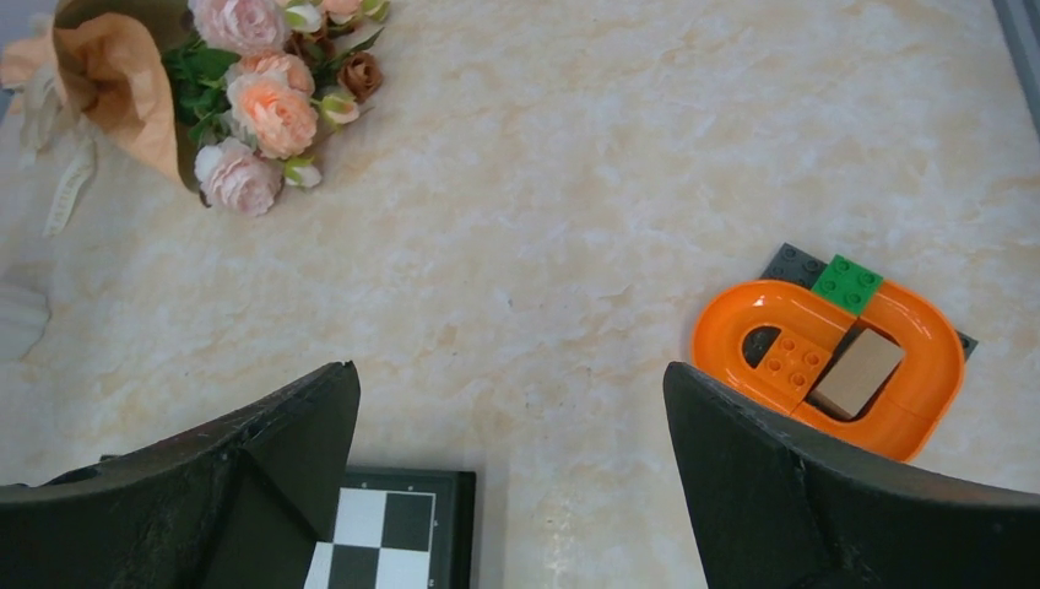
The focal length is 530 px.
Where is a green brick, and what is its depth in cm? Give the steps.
Location: (846, 285)
Endpoints: (836, 305), (857, 266)
Apparent span = √((857 - 836)² + (305 - 266)²) = 44 px
True span ≈ 2.9 cm
Distance = focal length × true span / apparent span = 530 × 2.9 / 44 = 34.9 cm
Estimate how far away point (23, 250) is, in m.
0.61
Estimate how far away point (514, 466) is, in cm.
38.3
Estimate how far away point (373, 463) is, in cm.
41.1
